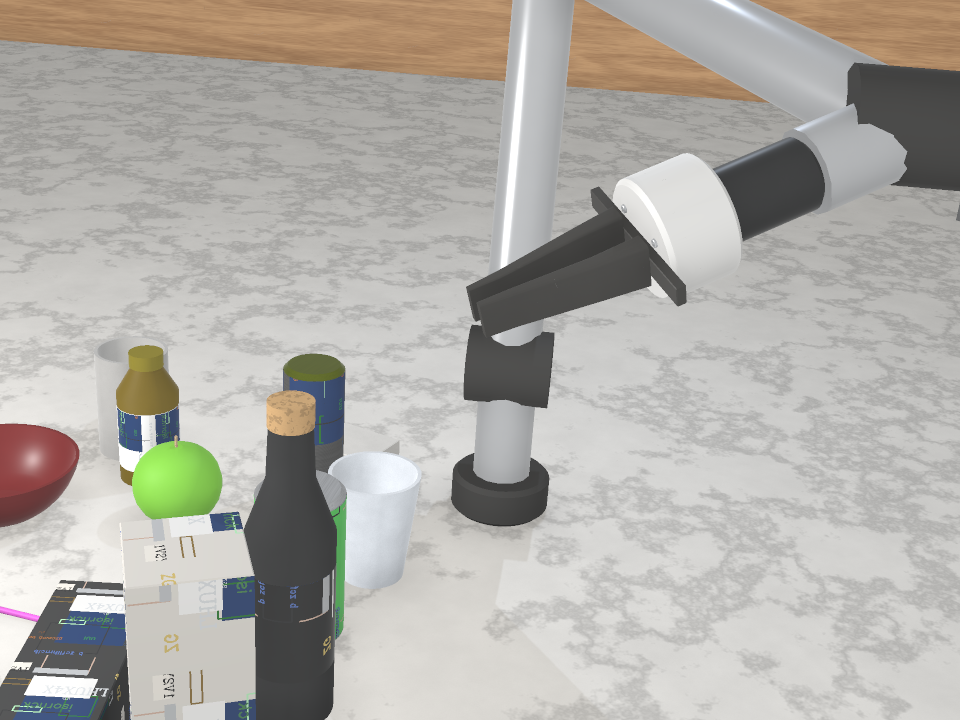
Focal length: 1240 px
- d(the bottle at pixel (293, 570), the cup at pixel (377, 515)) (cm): 18.0
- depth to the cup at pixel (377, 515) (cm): 95.6
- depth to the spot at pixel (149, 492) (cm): 102.5
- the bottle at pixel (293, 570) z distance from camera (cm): 78.0
